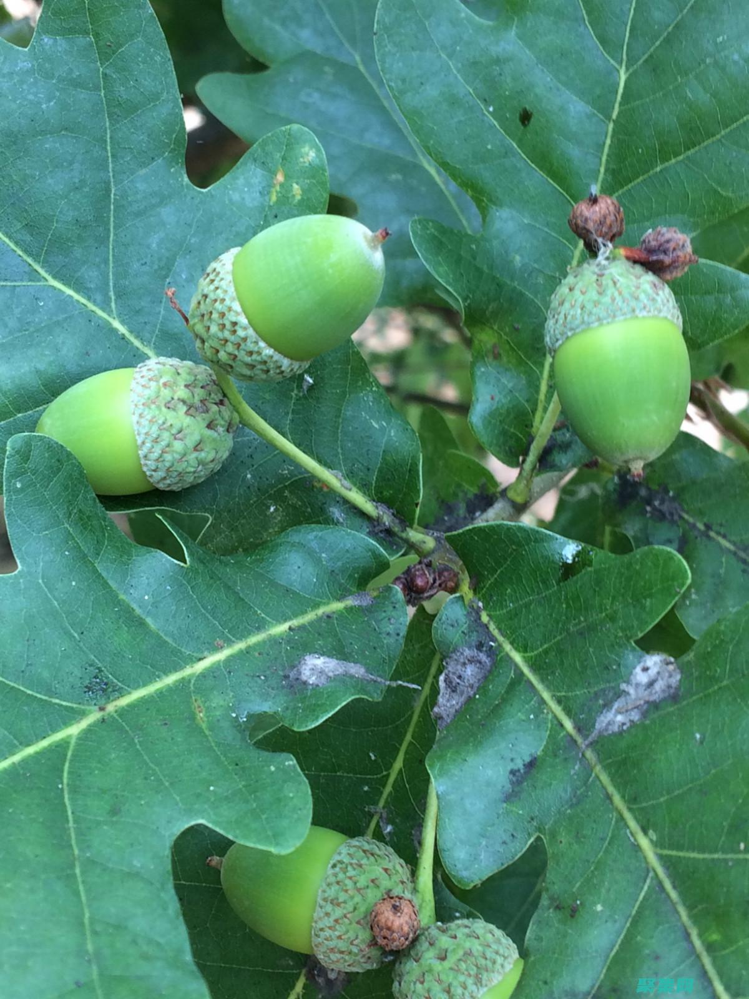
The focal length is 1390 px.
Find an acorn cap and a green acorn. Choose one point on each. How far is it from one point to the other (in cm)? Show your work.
Acorn cap: pixel (607, 299), depth ≈ 17.0 cm
Green acorn: pixel (619, 359), depth ≈ 16.9 cm
Difference in the image plane ≈ 0.8 cm
Depth difference = 17.0 − 16.9 = 0.1 cm
Total distance = √(difference in the image plane² + depth difference²) = √(0.8² + 0.1²) = 0.8 cm
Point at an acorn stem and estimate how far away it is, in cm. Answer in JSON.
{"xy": [323, 472], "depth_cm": 19.8}
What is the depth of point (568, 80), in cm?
20.0
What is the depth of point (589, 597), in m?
0.183
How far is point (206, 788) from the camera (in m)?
0.169
